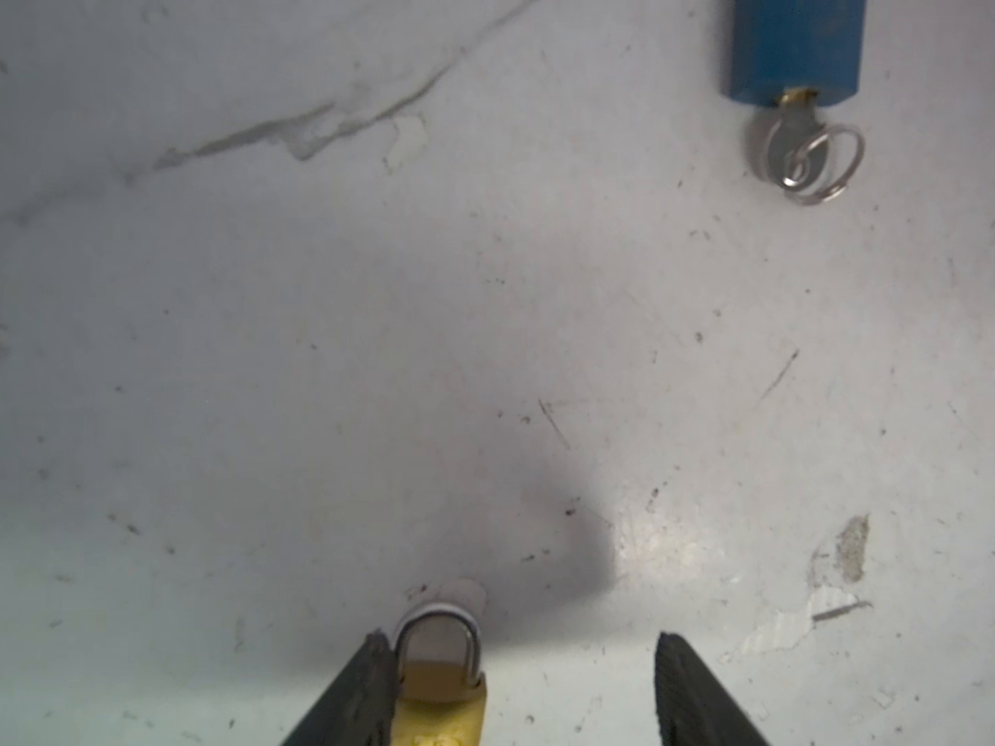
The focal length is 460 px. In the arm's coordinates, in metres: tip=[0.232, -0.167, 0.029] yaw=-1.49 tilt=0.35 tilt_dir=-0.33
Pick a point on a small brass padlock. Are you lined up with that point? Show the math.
Small brass padlock: at (437, 730)
Spot straight below the gripper: (516, 619)
Error right in the picture: about -0.018 m
Error up in the picture: about -0.016 m
Picture right, in the arm's axes = (cos(yaw), sin(yaw)) = (cos(-1.49), sin(-1.49)) = (0.081, -0.997)
Picture up, in the arm's axes = (-sin(yaw), cos(yaw)) = (0.997, 0.081)
Move = error right * picture right + error up * picture up = -0.018 * (0.081, -0.997) + (-0.016) * (0.997, 0.081) = (-0.017, 0.017) m
Target = tip + move = (0.232, -0.167) + (-0.017, 0.017) = (0.215, -0.150) m
Length of the move = sqrt((-0.017)^2 + 0.017^2) = 0.024 m
Lined up (within 0.02 m)? 0.024 >= 0.02, so no
